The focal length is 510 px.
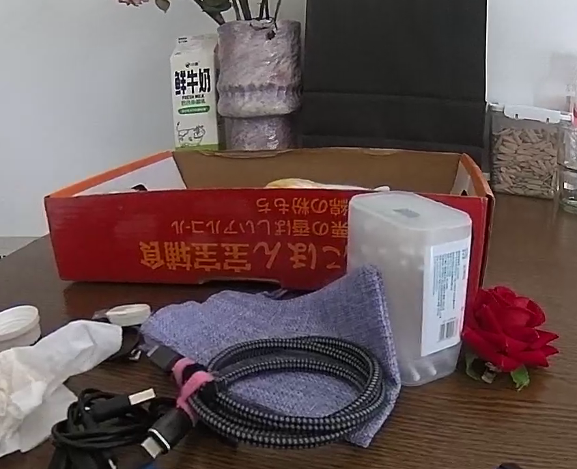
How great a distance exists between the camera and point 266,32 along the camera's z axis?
707mm

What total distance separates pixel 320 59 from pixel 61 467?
2.097ft

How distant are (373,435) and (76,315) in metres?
0.236

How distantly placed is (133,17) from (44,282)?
2.221 ft

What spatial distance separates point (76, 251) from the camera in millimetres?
381

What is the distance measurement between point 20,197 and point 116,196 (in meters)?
0.938

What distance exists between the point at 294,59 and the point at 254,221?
479 millimetres

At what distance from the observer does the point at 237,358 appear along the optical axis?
254 millimetres

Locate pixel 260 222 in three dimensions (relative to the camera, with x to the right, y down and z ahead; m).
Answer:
(-0.018, -0.008, 0.334)

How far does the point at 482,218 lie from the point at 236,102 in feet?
1.732

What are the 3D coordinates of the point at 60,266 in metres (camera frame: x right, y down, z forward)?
(-0.189, 0.019, 0.392)

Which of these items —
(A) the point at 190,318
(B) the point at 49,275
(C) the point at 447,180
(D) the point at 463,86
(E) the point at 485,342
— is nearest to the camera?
(E) the point at 485,342

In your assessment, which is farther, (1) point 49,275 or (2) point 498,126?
(2) point 498,126

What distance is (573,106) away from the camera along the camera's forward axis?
0.646 meters

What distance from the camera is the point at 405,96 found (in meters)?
0.676

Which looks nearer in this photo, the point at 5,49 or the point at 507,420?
the point at 507,420

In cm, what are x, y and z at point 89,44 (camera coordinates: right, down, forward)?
(-40.4, -40.7, 94.1)

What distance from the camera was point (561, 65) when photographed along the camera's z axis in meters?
0.679

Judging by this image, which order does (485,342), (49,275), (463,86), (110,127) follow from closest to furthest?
(485,342)
(49,275)
(463,86)
(110,127)

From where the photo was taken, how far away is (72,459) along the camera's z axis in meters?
0.184

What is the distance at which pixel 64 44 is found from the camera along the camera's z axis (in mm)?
961

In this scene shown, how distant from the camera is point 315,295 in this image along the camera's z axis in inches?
11.69

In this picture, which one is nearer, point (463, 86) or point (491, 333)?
point (491, 333)
